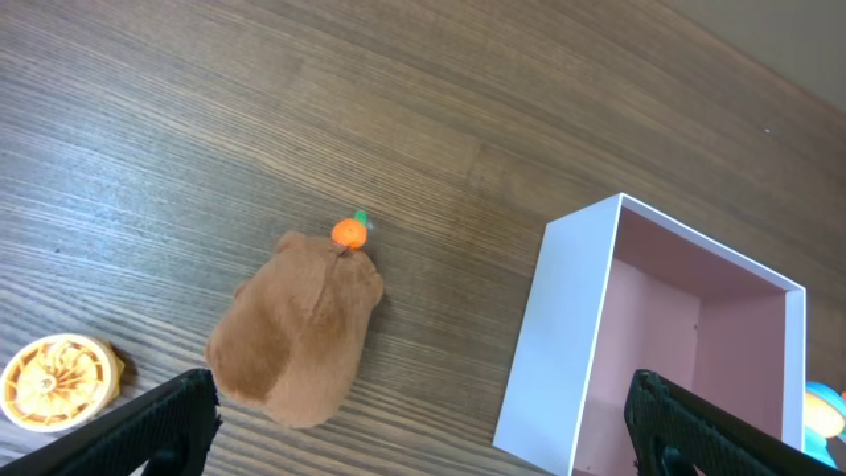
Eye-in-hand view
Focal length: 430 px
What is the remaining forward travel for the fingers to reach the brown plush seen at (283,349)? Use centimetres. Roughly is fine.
roughly 10 centimetres

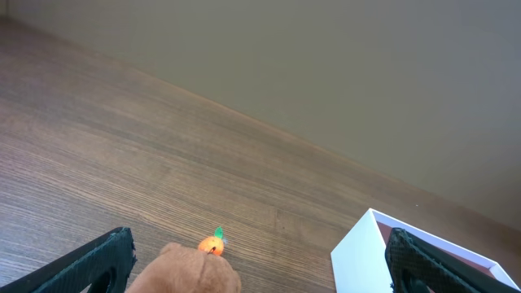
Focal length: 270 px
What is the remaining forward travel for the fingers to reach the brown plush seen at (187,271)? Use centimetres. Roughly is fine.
roughly 5 centimetres

